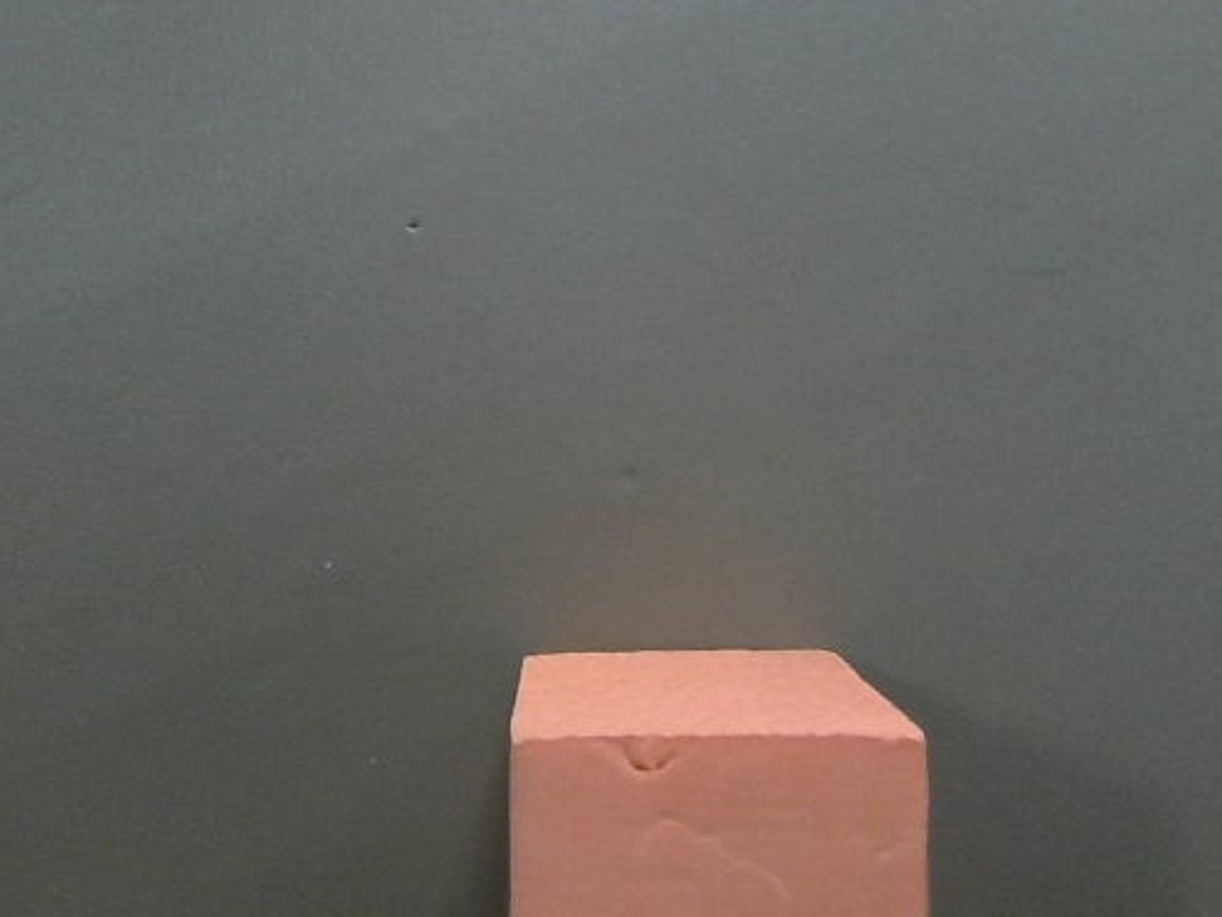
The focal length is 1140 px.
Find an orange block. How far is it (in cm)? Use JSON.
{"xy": [687, 783], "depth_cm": 15.5}
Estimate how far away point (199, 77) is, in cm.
22.6
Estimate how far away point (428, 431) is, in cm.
22.0
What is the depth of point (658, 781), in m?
0.155
